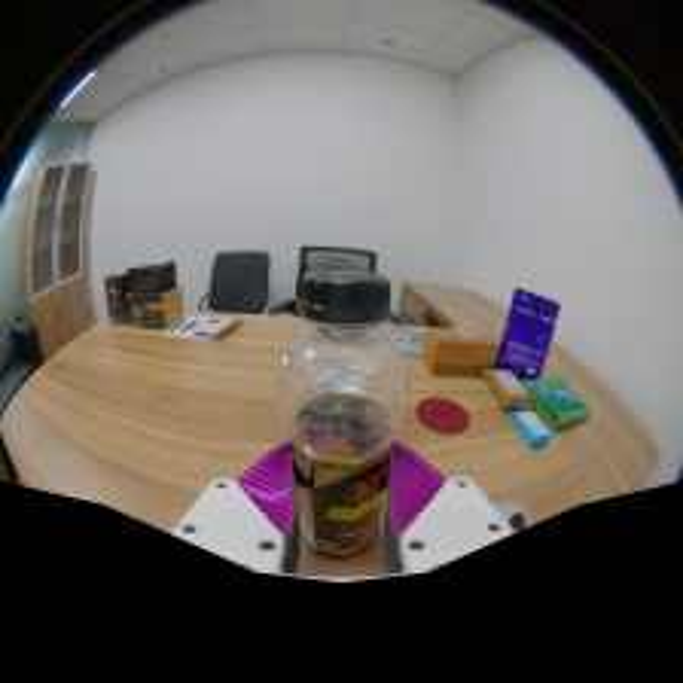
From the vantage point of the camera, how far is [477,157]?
4.134 feet

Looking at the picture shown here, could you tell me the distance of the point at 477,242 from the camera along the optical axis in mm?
1423

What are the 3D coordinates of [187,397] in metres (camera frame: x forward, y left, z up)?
(0.361, 0.245, -0.091)

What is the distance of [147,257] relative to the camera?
1609 mm

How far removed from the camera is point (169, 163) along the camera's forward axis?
133.2 cm

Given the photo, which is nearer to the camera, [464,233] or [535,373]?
[535,373]

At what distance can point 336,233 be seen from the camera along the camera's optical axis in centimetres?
166.2

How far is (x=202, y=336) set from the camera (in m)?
0.57

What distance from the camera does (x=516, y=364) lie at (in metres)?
0.51

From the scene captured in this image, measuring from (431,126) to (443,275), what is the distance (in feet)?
3.83

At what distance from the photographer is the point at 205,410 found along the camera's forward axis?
34.4cm

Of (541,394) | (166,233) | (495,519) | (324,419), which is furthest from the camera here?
(166,233)

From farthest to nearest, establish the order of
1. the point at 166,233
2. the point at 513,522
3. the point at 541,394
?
the point at 166,233 → the point at 541,394 → the point at 513,522

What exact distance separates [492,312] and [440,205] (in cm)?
98.1

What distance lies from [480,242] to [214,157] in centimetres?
188.3

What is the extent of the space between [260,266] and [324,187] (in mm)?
673

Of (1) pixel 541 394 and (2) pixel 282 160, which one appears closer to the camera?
(1) pixel 541 394

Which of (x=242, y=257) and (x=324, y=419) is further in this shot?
(x=242, y=257)

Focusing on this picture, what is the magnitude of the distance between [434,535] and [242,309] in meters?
1.61

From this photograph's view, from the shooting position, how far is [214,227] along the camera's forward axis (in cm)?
158.7

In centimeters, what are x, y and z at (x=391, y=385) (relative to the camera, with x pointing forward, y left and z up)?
(10.6, -2.0, -1.8)

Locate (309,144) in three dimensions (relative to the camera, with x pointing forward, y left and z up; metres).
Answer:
(1.410, 0.225, 1.301)

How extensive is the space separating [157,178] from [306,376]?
2.30 metres
